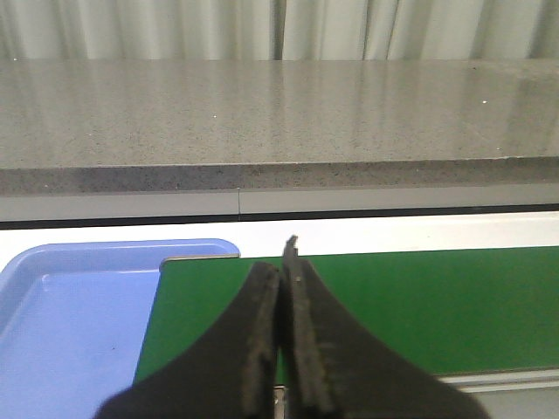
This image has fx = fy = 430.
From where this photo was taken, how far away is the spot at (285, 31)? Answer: 107.9 cm, roughly.
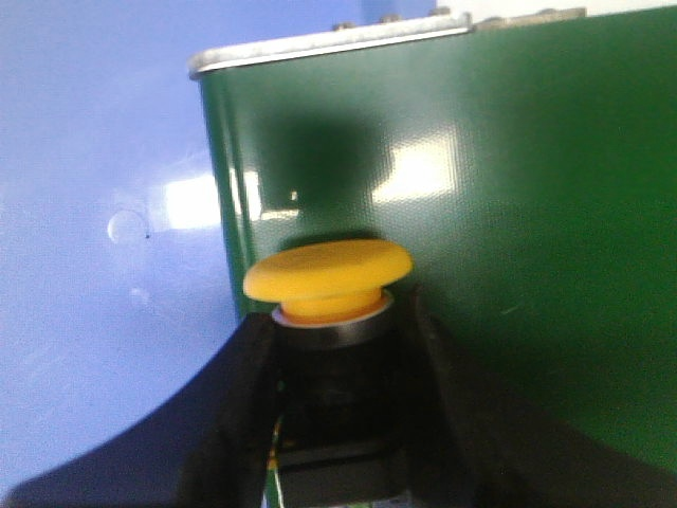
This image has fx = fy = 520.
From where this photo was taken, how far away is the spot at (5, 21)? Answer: 20.5 cm, roughly.
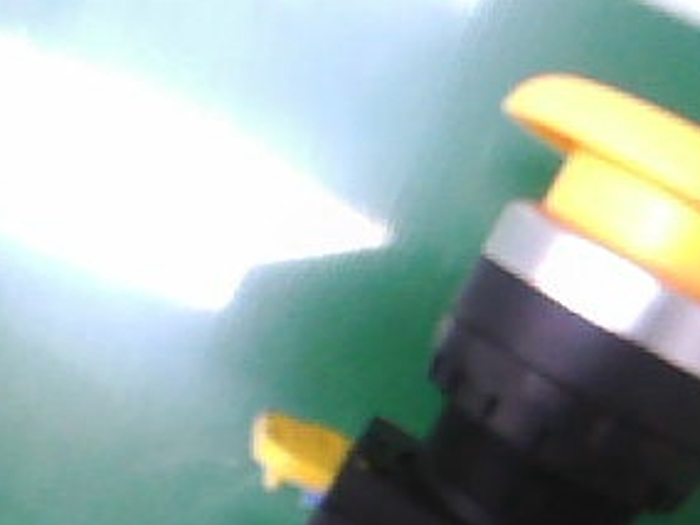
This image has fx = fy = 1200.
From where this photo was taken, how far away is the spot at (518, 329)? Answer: 10.0 cm, roughly.
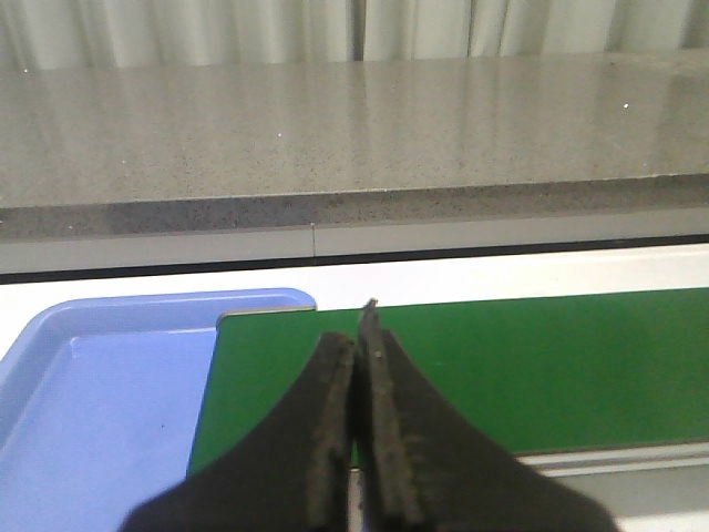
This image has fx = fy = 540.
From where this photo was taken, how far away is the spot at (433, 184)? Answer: 58.5 cm, roughly.
